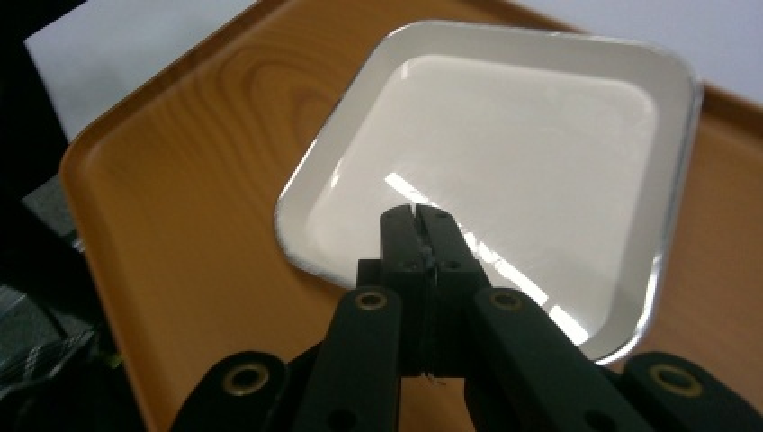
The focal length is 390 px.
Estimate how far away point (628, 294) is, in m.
0.144
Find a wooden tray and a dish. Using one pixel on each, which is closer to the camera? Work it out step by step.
Wooden tray: at (179, 166), depth ≈ 23.9 cm
Dish: at (515, 126), depth ≈ 18.9 cm
Compare the depths: 18.9 < 23.9
Closer to the camera: dish
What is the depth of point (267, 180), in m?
0.215
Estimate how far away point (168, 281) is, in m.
0.202
